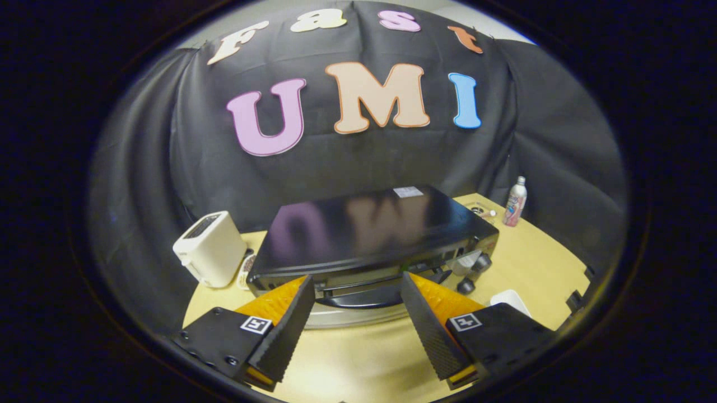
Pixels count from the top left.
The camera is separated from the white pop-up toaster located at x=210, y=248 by 33 cm.
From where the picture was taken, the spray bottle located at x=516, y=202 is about 44 cm away.
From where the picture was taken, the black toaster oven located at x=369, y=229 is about 24 cm away.
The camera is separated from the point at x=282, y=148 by 56 cm.
